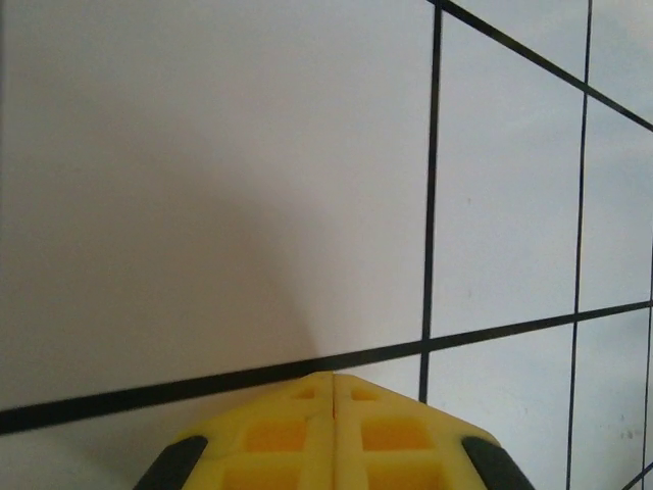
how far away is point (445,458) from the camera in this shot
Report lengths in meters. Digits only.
0.059
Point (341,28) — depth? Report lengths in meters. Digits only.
0.095
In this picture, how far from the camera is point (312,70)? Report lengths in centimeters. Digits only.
9.0
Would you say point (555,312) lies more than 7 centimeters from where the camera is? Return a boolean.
True
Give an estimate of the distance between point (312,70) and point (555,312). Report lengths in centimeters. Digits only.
13.8
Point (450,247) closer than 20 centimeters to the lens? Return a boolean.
True
